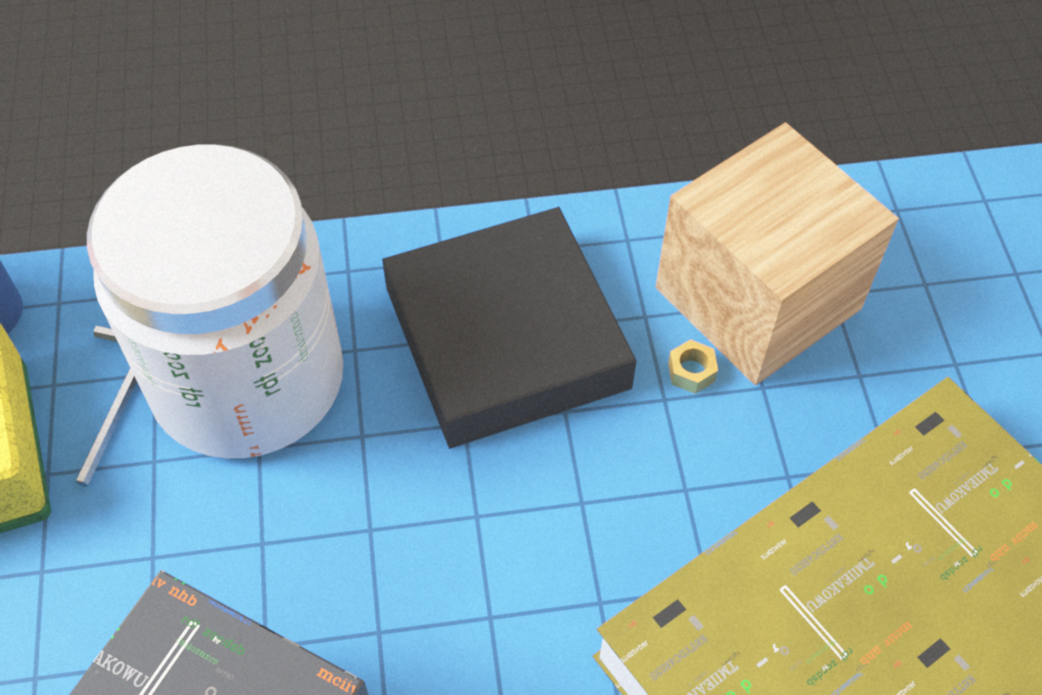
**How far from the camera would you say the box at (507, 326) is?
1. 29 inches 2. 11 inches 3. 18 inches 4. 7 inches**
3

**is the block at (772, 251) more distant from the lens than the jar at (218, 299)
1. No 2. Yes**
2

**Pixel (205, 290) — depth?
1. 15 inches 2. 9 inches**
1

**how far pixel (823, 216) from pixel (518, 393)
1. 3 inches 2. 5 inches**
2

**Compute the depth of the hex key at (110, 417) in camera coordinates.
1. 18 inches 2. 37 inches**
1

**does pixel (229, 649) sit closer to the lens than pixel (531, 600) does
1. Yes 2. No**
1

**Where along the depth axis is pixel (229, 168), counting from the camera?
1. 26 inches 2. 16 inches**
2

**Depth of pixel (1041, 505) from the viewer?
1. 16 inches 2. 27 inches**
1

